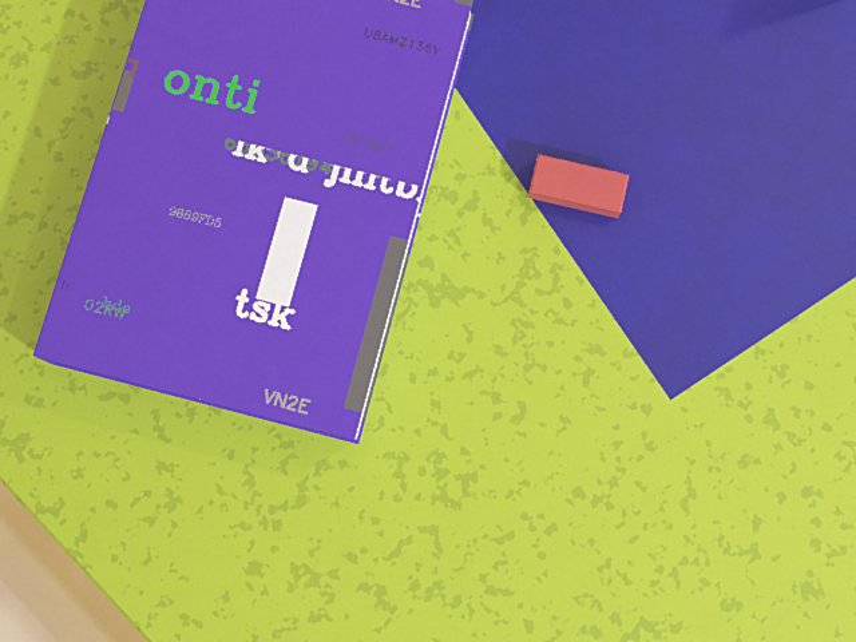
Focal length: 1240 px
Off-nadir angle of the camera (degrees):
10 degrees
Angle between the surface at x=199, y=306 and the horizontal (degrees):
0 degrees
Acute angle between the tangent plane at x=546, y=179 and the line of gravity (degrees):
90 degrees
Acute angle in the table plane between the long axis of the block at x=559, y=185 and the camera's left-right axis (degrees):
13 degrees
